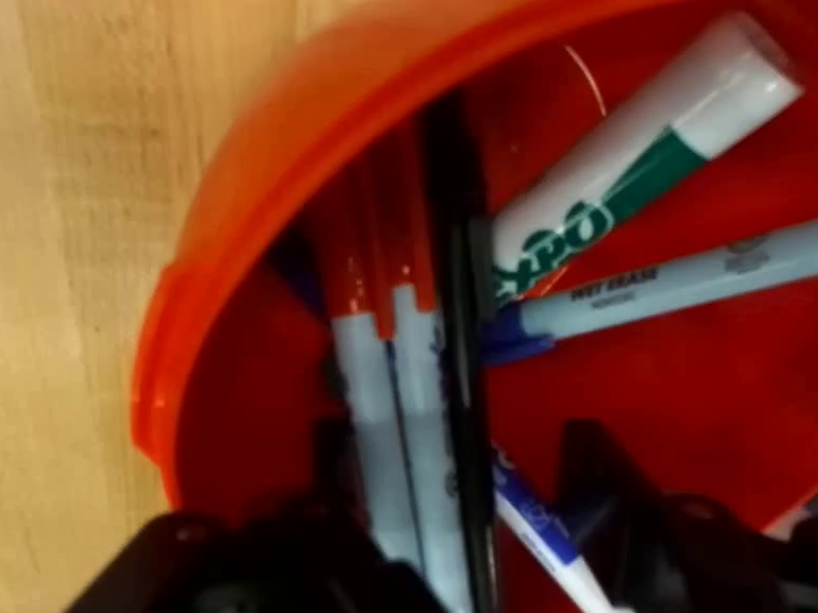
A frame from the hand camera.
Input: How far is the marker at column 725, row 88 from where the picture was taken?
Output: 11.2 centimetres.
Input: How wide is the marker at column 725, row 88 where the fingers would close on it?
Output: 1.5 centimetres.
